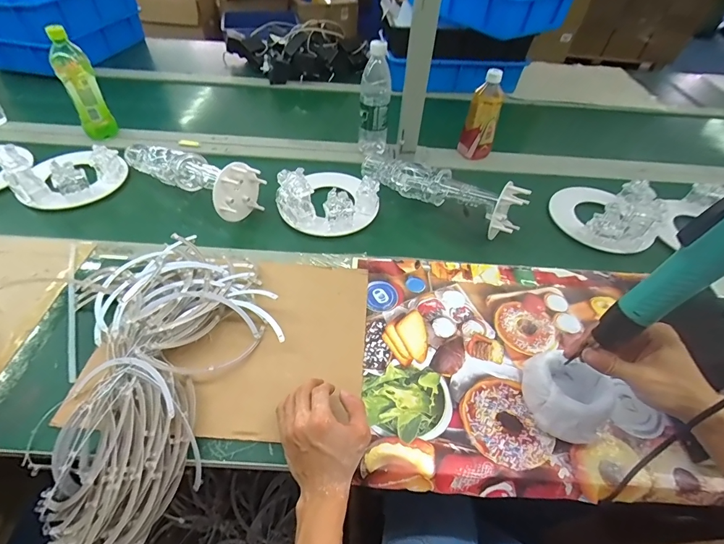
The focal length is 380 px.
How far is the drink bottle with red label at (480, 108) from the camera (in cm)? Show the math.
Endpoints: (498, 68), (470, 159)
Physical size ≈ 21.1 cm
Size in pixels = √((498 − 470)² + (159 − 68)²) = 95 px
Depth = focal length × physical size / size in pixels = 380 × 21.1 / 95 = 84.4 cm
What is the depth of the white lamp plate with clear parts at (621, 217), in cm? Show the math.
Endpoints: (551, 218), (664, 206)
Physical size ≈ 23.0 cm
Size in pixels = √((664 − 551)² + (218 − 206)²) = 114 px
Depth = focal length × physical size / size in pixels = 380 × 23.0 / 114 = 76.7 cm
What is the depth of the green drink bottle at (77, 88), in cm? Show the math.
Endpoints: (51, 24), (107, 138)
Physical size ≈ 26.9 cm
Size in pixels = √((107 − 51)² + (138 − 24)²) = 127 px
Depth = focal length × physical size / size in pixels = 380 × 26.9 / 127 = 80.5 cm
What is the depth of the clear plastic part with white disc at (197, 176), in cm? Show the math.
Endpoints: (124, 153), (266, 182)
Physical size ≈ 27.8 cm
Size in pixels = √((266 − 124)² + (182 − 153)²) = 145 px
Depth = focal length × physical size / size in pixels = 380 × 27.8 / 145 = 72.9 cm
